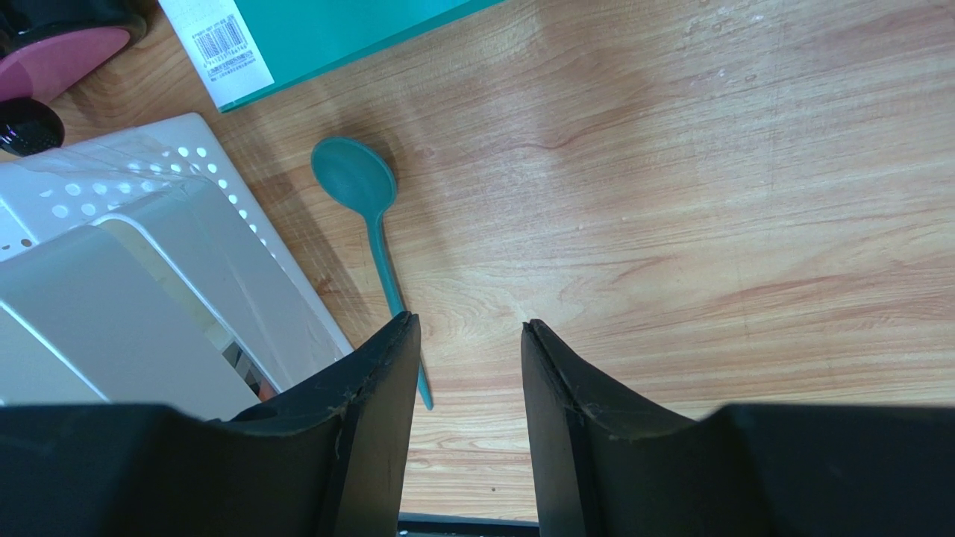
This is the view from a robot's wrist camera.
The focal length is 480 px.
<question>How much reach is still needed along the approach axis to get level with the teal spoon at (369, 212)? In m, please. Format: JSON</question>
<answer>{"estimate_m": 0.093}</answer>
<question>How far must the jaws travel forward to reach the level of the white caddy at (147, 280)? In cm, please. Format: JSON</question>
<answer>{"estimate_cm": 2.1}</answer>
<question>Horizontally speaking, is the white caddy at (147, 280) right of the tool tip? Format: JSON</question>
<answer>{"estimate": false}</answer>
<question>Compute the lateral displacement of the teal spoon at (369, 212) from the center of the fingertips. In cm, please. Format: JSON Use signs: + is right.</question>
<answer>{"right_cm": -5.1}</answer>
